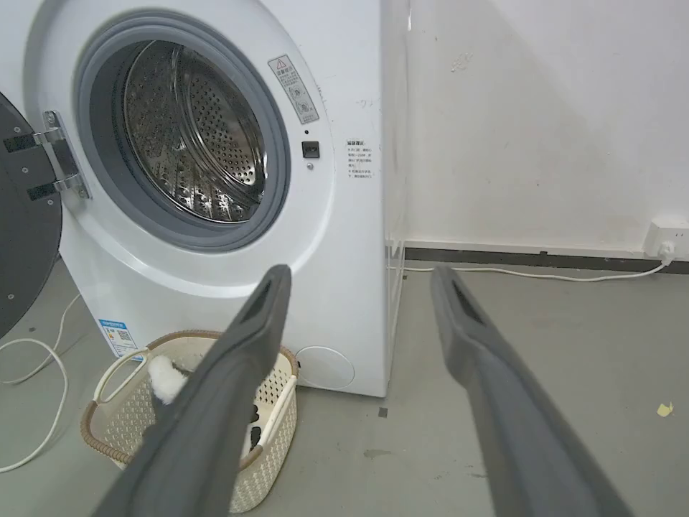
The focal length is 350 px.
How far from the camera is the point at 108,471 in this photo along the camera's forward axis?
1.940 feet

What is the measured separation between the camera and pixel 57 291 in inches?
44.24

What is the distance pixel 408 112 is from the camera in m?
0.879

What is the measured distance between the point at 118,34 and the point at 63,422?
70.9 centimetres

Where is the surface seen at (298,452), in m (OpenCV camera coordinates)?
(-0.080, 0.334, 0.610)

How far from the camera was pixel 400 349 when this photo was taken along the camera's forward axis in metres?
0.794

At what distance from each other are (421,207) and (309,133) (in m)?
0.610

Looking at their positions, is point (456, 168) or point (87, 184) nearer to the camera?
point (87, 184)

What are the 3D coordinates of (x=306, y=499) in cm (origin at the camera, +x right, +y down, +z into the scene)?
(-6.0, 37.3, 54.3)

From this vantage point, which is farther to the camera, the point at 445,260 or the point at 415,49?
the point at 445,260

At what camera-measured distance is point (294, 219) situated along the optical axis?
518mm

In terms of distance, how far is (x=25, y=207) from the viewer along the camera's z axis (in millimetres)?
513

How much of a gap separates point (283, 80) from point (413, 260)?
29.78 inches

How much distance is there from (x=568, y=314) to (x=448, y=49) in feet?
2.270

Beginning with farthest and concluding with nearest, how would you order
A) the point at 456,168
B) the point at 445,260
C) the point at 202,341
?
the point at 445,260 > the point at 456,168 > the point at 202,341

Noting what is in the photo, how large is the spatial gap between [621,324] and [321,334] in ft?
2.345

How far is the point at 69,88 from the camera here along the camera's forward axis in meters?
0.498

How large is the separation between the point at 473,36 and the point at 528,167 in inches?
13.41

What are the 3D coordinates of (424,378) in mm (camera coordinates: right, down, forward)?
(164, 246, 722)

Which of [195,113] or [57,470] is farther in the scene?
[195,113]

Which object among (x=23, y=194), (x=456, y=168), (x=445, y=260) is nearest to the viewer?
(x=23, y=194)

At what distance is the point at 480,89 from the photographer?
2.684 ft

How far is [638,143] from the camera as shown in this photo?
0.801 meters
